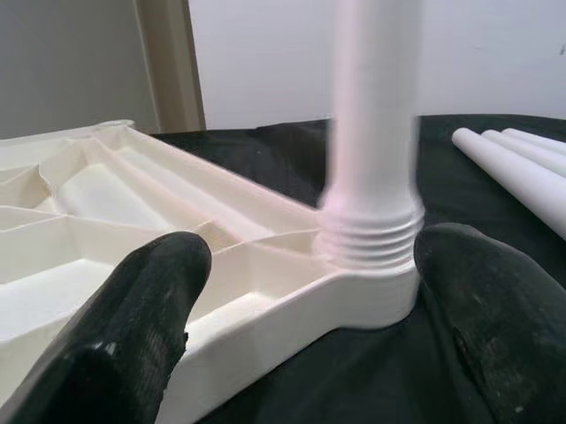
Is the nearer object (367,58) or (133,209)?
(367,58)

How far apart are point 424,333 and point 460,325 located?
0.290 feet

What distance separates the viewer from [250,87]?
518mm

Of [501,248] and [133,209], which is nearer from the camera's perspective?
[501,248]

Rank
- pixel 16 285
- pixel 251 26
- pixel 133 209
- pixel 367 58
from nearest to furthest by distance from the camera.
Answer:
pixel 367 58 < pixel 16 285 < pixel 133 209 < pixel 251 26

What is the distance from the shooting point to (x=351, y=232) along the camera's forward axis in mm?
153

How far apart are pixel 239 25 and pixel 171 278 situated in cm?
50.0

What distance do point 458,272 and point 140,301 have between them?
6.5 cm

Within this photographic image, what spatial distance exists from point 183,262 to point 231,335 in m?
0.058

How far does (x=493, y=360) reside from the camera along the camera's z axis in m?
0.068

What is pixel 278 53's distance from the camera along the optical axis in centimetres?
49.9

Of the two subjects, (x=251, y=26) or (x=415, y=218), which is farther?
(x=251, y=26)

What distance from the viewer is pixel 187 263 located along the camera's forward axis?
83 mm

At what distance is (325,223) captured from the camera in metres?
0.164

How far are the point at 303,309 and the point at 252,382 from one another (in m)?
0.034

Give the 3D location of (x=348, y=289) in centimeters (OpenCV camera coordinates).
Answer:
(2.9, 3.6, 15.6)

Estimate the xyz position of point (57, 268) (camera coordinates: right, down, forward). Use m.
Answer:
(-0.134, 0.037, 0.213)

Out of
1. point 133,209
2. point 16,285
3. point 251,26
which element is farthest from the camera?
point 251,26

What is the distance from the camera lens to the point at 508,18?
44.8cm

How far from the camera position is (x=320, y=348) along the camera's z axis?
0.505 ft

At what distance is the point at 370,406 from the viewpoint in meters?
0.127

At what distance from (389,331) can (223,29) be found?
0.475m

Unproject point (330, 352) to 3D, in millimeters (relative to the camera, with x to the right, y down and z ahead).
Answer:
(20, 62, 151)
